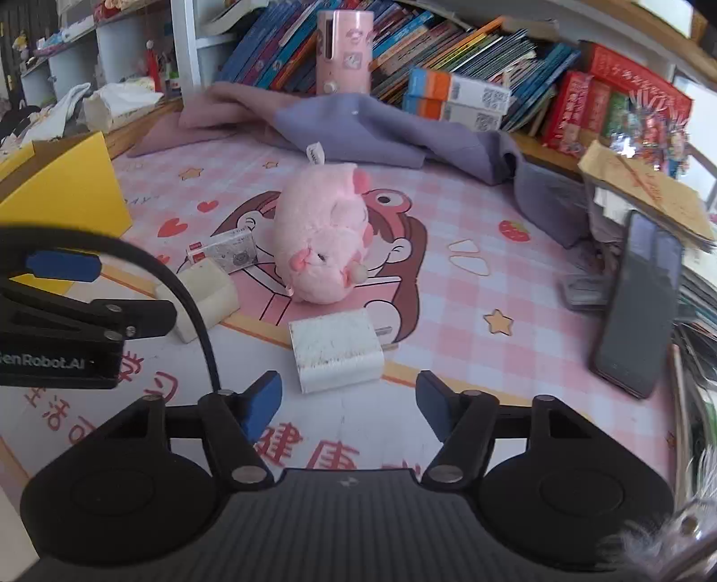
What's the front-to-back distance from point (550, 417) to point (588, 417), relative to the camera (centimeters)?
11.0 cm.

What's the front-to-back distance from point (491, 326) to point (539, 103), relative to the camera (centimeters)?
14.8 cm.

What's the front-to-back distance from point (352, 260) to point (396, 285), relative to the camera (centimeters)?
4.2 cm.

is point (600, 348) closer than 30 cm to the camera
Yes.

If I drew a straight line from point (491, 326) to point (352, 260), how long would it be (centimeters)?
11.8 cm.

